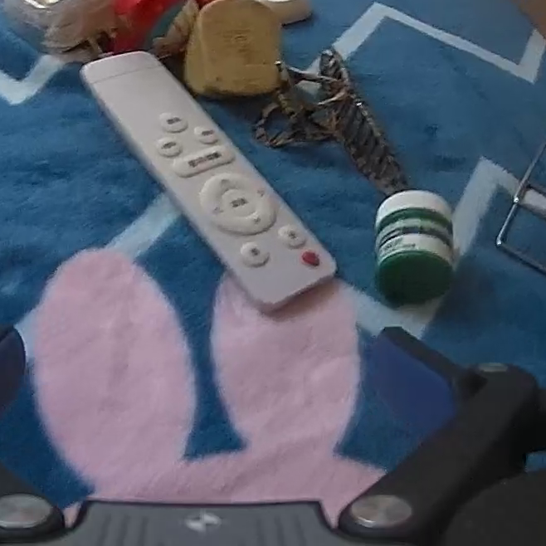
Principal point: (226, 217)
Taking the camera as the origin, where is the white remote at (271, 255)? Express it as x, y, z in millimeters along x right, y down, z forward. (26, 27, 231)
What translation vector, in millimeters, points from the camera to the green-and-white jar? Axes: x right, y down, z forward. (79, 14, 221)
